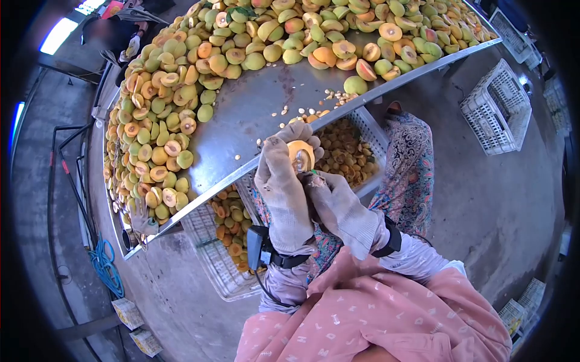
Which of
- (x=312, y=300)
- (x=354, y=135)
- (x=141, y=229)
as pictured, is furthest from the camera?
(x=354, y=135)

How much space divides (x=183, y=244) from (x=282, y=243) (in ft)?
3.450

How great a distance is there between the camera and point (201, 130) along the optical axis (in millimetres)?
541

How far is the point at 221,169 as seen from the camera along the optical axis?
508mm

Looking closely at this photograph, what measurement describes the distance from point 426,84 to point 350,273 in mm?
971

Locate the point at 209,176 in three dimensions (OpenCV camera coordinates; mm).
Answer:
(-254, -5, 515)

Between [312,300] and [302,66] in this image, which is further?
[302,66]

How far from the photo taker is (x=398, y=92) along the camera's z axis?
29.40 inches

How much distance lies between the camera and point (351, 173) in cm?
70.2

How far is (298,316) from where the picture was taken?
0.247 m

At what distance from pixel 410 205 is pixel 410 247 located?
0.550 ft

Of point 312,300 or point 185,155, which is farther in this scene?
point 185,155

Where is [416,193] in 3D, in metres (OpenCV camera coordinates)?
(0.275, 0.033, 0.353)

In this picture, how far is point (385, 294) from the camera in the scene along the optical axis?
21.9 centimetres

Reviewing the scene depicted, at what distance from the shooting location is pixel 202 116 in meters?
0.518

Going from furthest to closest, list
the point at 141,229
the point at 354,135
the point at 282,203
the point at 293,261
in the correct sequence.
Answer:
the point at 354,135 > the point at 141,229 > the point at 293,261 > the point at 282,203

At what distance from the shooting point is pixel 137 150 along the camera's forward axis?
451 millimetres

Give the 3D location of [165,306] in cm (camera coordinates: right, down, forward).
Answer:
(-103.9, 103.2, 95.1)

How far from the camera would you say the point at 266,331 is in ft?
0.681

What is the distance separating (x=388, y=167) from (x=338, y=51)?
319 mm

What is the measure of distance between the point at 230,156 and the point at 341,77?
38.3 cm

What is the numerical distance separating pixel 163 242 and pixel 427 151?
4.754 ft

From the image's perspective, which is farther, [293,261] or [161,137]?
[161,137]
